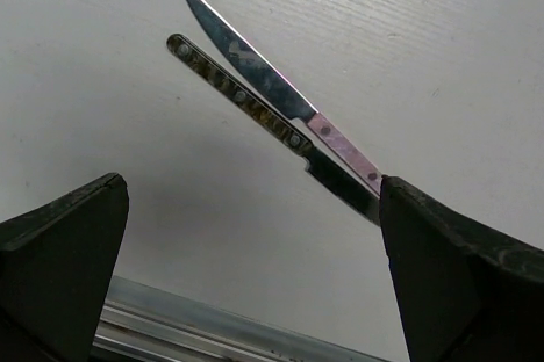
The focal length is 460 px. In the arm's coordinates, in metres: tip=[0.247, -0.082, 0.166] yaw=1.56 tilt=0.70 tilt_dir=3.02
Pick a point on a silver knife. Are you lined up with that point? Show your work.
Silver knife: pixel (274, 88)
Spot straight below the gripper: (241, 115)
Gap right in the picture ~ 0.022 m
Gap up in the picture ~ 0.017 m
Picture right, in the arm's axes = (cos(yaw), sin(yaw)) = (cos(1.56), sin(1.56)) = (0.011, 1.000)
Picture up, in the arm's axes = (-sin(yaw), cos(yaw)) = (-1.000, 0.011)
Move = gap right * picture right + gap up * picture up = 0.022 * (0.011, 1.000) + 0.017 * (-1.000, 0.011) = (-0.017, 0.022) m
Target = tip + move = (0.247, -0.082) + (-0.017, 0.022) = (0.230, -0.060) m
Distance to move = sqrt((-0.017)**2 + 0.022**2) = 0.028 m
Lined up (within 0.02 m)? 0.028 >= 0.02, so no
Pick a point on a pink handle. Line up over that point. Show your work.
Pink handle: pixel (321, 127)
Spot straight below the gripper: (241, 115)
Gap right in the picture ~ 0.053 m
Gap up in the picture ~ -0.007 m
Picture right, in the arm's axes = (cos(yaw), sin(yaw)) = (cos(1.56), sin(1.56)) = (0.011, 1.000)
Picture up, in the arm's axes = (-sin(yaw), cos(yaw)) = (-1.000, 0.011)
Move = gap right * picture right + gap up * picture up = 0.053 * (0.011, 1.000) + (-0.007) * (-1.000, 0.011) = (0.008, 0.053) m
Target = tip + move = (0.247, -0.082) + (0.008, 0.053) = (0.255, -0.029) m
Distance to move = sqrt(0.008**2 + 0.053**2) = 0.054 m
Lined up before the move (within 0.02 m)? 0.054 >= 0.02, so no
